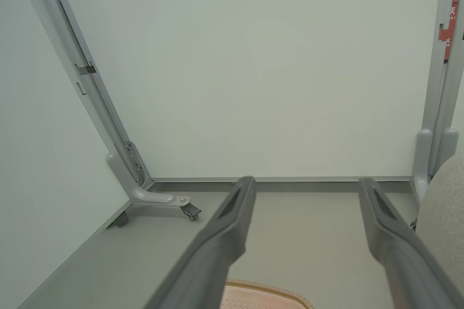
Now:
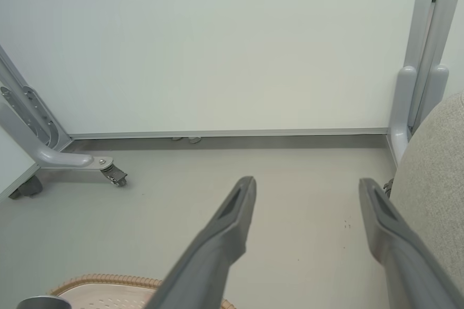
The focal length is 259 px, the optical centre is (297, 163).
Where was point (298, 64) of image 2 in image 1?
[338, 127]
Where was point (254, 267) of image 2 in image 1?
[307, 287]
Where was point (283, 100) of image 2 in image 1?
[326, 153]
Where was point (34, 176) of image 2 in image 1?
[125, 211]
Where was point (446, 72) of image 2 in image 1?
[456, 134]
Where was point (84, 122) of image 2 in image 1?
[166, 169]
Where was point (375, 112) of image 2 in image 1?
[400, 163]
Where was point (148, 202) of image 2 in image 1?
hidden
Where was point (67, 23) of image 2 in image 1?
[171, 98]
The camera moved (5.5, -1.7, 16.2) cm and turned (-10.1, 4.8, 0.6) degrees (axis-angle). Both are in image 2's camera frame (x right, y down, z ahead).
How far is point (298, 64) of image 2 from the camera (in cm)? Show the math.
Same point in image 1: (338, 127)
Lens distortion: small
Without the rotation = (338, 127) rotated by (10.1, -4.8, -0.6) degrees = (317, 79)
Disparity in x = 317 − 298 = 19 px
Pixels from centre = 317 − 297 = 20 px
Depth = (focal length × move right − pixels from centre × move ahead) / disparity = (259 × 5.5 − 20 × 16.2) / 19 = (1424.5 − 324) / 19 = 1100.5 / 19 = 57.9 cm
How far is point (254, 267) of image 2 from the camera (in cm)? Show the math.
Same point in image 1: (307, 287)
Lens distortion: small
Without the rotation = (307, 287) rotated by (10.1, -4.8, -0.6) degrees = (286, 235)
Disparity in x = 286 − 254 = 32 px
Pixels from centre = 286 − 297 = -11 px
Depth = (focal length × move right − pixels from centre × move ahead) / disparity = (259 × 5.5 − (-11) × 16.2) / 32 = (1424.5 − (-178.2)) / 32 = 1602.7 / 32 = 50.1 cm
